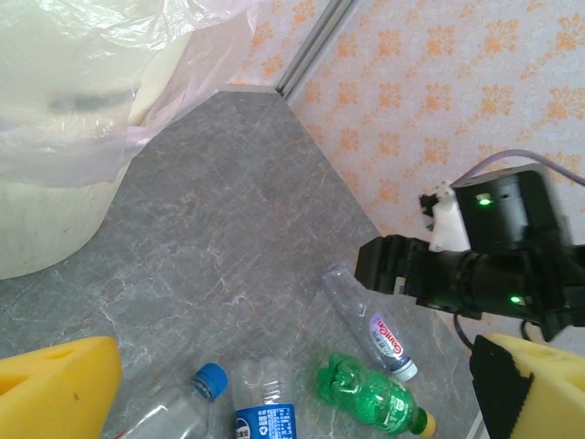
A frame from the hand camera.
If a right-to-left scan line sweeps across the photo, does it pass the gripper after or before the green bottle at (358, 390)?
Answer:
after
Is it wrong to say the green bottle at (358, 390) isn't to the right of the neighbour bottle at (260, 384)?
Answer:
yes
